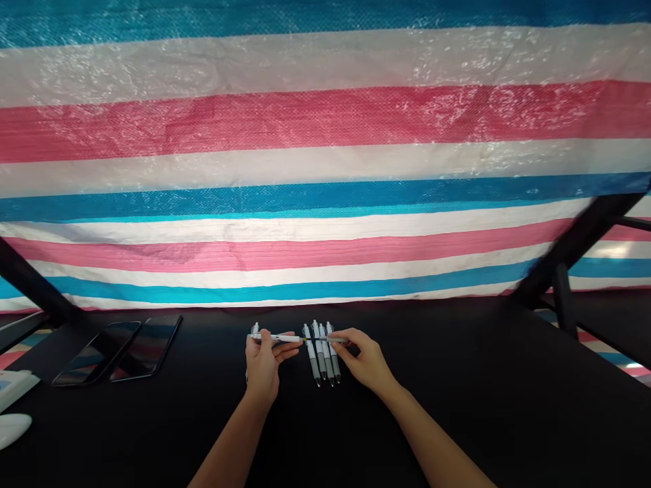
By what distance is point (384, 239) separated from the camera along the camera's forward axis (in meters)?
0.392

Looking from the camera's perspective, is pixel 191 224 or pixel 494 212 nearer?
pixel 191 224

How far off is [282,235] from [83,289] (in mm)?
518

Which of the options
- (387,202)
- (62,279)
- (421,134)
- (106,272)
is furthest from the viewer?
(62,279)

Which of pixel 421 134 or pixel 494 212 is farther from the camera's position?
pixel 494 212

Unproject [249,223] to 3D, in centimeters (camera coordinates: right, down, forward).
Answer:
(-12.6, -4.5, 34.2)

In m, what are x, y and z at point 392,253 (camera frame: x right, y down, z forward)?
(0.124, 0.024, 0.418)

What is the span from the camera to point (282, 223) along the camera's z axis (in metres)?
0.342

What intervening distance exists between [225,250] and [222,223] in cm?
6.4

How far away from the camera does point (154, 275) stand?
37.5 centimetres

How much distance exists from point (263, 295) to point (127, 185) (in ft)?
1.119

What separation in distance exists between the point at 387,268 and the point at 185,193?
387 millimetres

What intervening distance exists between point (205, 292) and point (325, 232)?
0.304 meters

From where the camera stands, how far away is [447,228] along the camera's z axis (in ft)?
1.316

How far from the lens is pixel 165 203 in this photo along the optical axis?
289mm

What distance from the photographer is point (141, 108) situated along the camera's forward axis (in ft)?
0.740

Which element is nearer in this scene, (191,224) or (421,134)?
(421,134)

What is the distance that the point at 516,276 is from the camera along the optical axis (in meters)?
0.577

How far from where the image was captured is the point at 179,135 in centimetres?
24.6

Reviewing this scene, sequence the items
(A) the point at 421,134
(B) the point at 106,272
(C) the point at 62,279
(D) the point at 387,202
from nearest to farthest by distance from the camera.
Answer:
(A) the point at 421,134 → (D) the point at 387,202 → (B) the point at 106,272 → (C) the point at 62,279

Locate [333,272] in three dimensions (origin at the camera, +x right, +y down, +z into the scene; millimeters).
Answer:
(14, 72, 412)

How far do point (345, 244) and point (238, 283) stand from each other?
225mm

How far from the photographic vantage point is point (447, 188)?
332 millimetres
